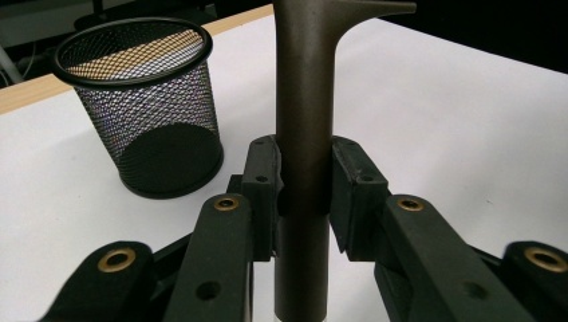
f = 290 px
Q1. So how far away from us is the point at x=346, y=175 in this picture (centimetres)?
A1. 8.4

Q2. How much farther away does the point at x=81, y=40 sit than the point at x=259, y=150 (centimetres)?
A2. 8.7

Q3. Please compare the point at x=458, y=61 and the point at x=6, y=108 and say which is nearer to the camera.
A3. point at x=6, y=108

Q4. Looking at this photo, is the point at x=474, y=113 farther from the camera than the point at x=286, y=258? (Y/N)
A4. Y.

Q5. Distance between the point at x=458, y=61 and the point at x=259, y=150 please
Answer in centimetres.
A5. 39.8

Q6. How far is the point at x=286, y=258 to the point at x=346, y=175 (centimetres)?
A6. 3.9

